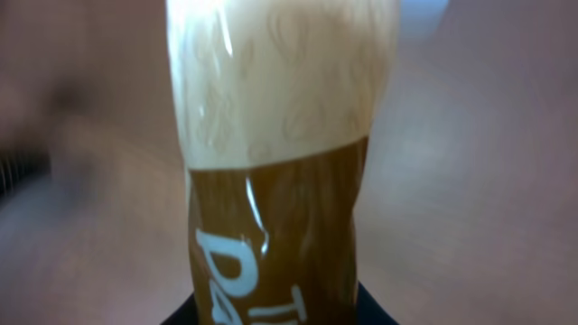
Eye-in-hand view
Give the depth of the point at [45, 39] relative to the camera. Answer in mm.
about 339 mm
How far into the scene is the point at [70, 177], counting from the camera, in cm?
about 32.8 cm
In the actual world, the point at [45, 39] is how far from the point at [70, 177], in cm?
about 16.5 cm
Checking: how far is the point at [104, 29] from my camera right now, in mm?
about 322 mm
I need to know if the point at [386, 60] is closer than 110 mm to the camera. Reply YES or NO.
NO
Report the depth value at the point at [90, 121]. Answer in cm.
about 32.4 cm
